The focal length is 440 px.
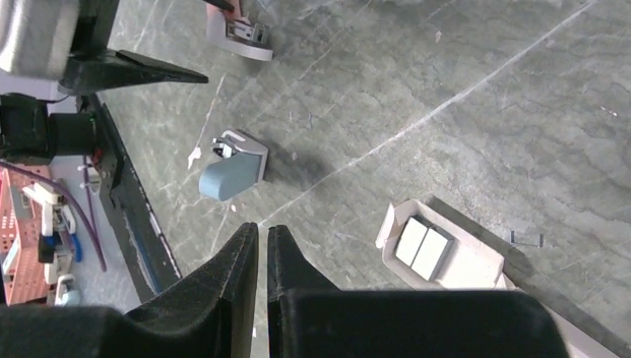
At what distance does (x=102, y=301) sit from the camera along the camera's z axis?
2.256 feet

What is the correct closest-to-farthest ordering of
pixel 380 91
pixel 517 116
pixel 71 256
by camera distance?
pixel 517 116, pixel 380 91, pixel 71 256

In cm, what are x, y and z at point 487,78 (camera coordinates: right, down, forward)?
(8.1, -4.8, 21.6)

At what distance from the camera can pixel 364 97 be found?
271 millimetres

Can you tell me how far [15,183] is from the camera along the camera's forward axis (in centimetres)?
86.4

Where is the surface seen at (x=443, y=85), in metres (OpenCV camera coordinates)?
(0.066, -0.048, 0.233)

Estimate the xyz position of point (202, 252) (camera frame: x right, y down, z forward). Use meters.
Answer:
(-0.112, 0.073, 0.431)

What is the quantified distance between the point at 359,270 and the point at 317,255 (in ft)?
0.124

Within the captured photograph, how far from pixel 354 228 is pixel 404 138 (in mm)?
68

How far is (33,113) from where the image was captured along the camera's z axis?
55.1 centimetres

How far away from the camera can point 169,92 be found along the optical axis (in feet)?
1.531

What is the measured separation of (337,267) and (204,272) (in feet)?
0.672

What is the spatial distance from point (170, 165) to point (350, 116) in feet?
0.877

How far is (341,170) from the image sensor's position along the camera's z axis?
28.9cm

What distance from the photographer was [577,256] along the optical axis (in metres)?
0.194

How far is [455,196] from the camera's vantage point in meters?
0.232

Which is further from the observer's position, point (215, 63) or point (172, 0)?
point (172, 0)

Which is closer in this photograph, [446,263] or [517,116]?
[517,116]

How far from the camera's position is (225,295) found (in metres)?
0.085

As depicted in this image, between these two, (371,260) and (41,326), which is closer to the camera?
(41,326)

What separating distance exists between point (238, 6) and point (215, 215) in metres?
0.185

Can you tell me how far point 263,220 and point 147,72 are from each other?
142 mm

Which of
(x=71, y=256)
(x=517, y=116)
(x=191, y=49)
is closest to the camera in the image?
(x=517, y=116)
